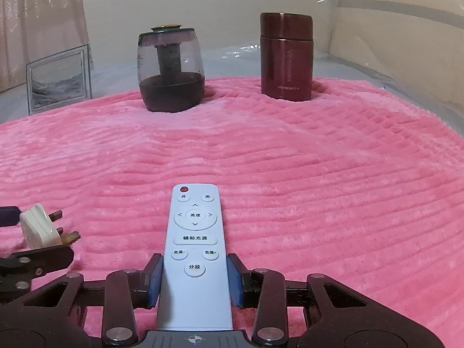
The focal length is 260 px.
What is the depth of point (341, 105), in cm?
41.3
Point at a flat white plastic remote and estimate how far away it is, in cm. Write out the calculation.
Position in the image: (195, 252)
Edges: (163, 257), (226, 257)
Size in pixels = 226 - 163 = 63 px
True size ≈ 3.4 cm
Depth = focal length * true size / size in pixels = 260 * 3.4 / 63 = 14.0 cm
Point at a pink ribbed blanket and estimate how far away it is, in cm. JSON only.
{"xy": [316, 183], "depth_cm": 24.3}
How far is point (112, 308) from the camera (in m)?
0.068
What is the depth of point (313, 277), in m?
0.085
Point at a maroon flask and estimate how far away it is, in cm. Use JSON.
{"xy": [287, 57], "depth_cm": 42.0}
